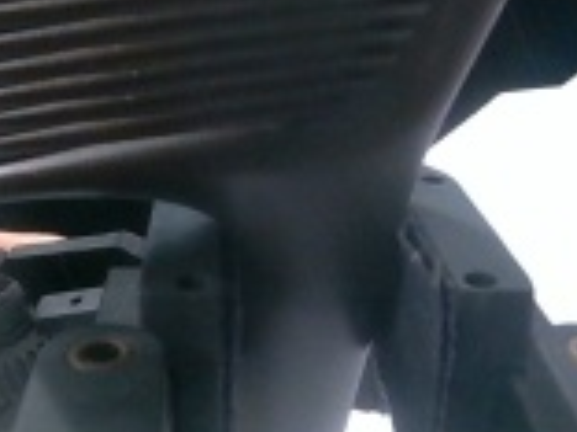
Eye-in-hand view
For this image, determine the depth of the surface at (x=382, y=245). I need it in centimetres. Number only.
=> 9
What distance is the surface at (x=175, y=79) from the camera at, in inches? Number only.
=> 3
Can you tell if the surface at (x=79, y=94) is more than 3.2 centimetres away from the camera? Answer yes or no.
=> yes
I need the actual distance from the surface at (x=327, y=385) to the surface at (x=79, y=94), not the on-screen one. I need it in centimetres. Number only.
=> 5
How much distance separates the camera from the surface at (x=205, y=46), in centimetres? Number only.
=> 7
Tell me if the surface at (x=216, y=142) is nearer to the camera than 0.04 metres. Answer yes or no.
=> no
